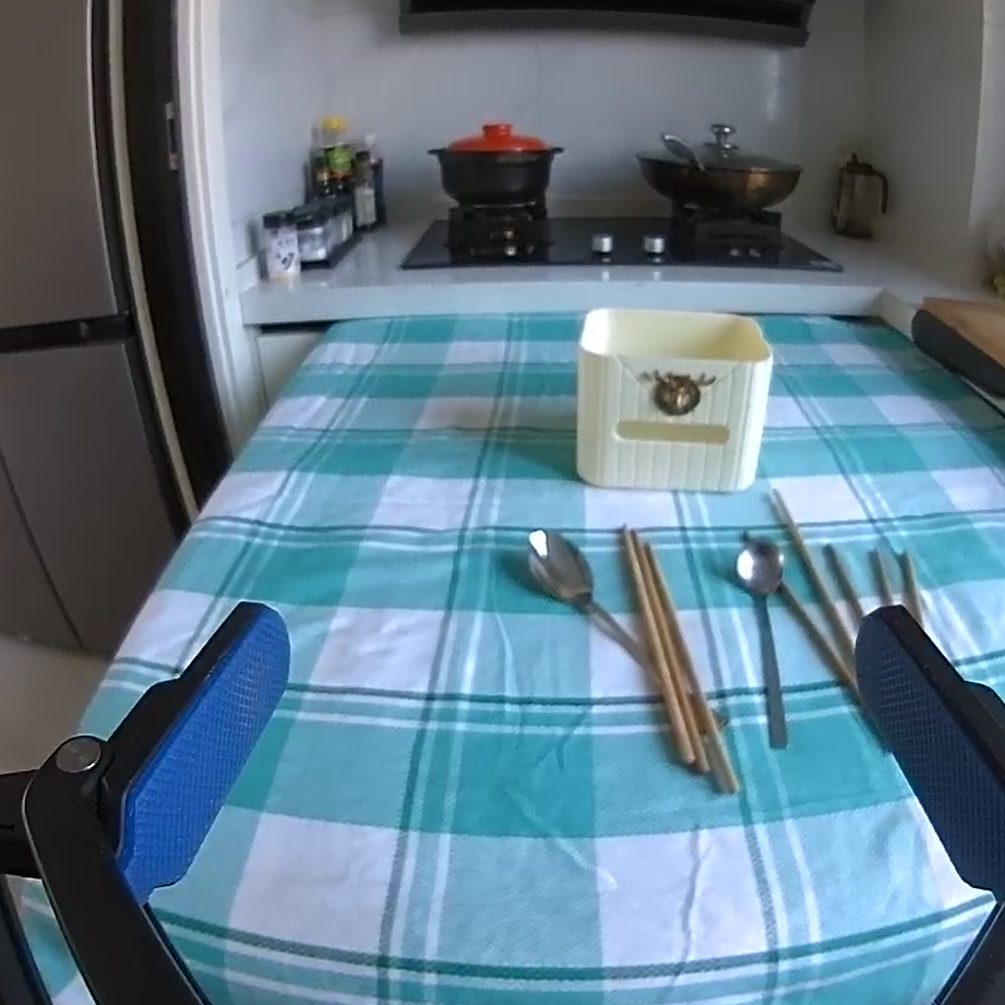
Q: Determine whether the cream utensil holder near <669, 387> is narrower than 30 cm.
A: yes
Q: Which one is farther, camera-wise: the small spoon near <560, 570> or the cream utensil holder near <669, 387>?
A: the cream utensil holder
